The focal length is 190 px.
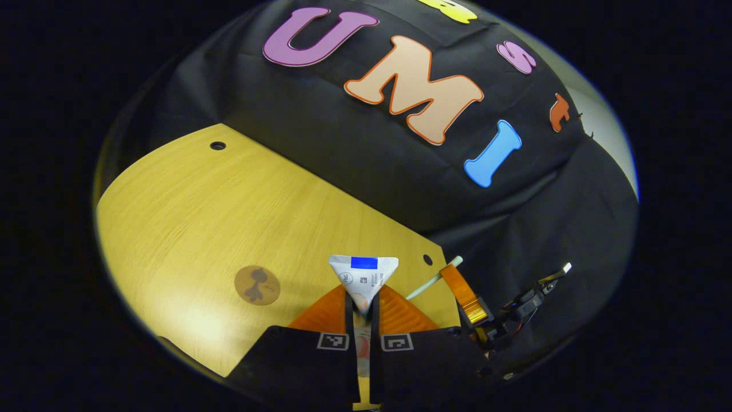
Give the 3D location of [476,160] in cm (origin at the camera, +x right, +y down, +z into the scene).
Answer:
(40.0, -20.0, 54.8)

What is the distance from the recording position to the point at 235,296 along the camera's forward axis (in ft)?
0.73

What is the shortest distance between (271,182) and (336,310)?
47.8cm

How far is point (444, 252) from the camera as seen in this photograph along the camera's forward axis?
84.5 centimetres

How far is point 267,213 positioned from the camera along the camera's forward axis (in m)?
0.40

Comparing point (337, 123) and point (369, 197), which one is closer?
point (337, 123)

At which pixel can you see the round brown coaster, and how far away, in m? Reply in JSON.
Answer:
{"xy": [257, 285], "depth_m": 0.267}

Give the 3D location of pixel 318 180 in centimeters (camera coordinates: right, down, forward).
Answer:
(-16.4, -11.7, 62.6)

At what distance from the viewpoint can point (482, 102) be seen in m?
0.40

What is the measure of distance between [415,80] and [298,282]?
0.65m

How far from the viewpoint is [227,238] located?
0.938ft

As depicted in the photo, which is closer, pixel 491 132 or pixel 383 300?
pixel 383 300

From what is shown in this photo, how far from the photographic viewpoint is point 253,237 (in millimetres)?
331

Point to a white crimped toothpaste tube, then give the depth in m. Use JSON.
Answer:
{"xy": [364, 276], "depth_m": 0.116}

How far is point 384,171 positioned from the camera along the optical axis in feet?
1.95

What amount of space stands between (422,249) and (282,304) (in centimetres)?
58.0

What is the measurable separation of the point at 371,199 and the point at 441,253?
0.45 m

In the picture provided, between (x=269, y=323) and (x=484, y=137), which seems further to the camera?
(x=484, y=137)

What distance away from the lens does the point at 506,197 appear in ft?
2.10
